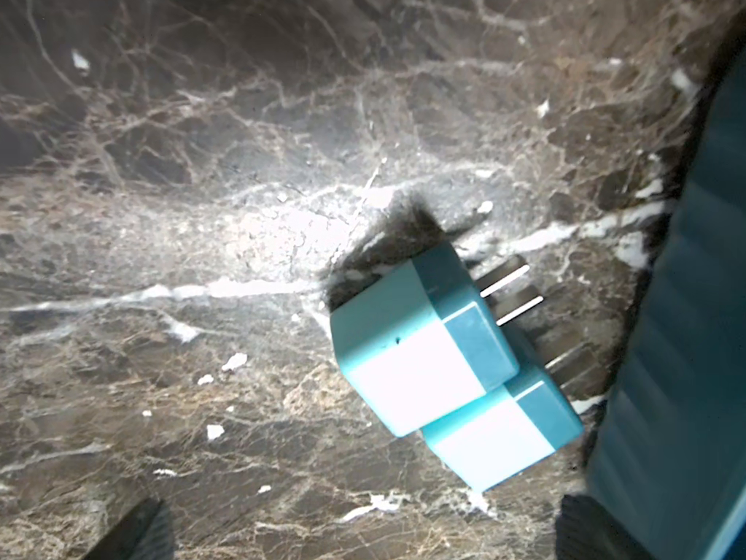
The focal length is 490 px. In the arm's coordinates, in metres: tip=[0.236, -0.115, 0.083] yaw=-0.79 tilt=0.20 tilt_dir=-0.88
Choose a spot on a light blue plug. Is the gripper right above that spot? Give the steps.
Light blue plug: pixel (424, 354)
Spot straight below the gripper: (315, 304)
Offset right in the image ≈ 0.026 m
Offset up in the image ≈ -0.001 m
Image right, in the arm's axes = (cos(yaw), sin(yaw)) = (cos(-0.79), sin(-0.79)) = (0.704, -0.710)
Image up, in the arm's axes = (-sin(yaw), cos(yaw)) = (0.710, 0.704)
Move = offset right × image right + offset up × image up = 0.026 × (0.704, -0.710) + (-0.001) × (0.710, 0.704) = (0.018, -0.019) m
New position = tip + move = (0.236, -0.115) + (0.018, -0.019) = (0.254, -0.134) m
Length of the move = √(0.018² + (-0.019)²) = 0.026 m
Lined up (within 0.02 m)? 0.026 ≥ 0.02, so no
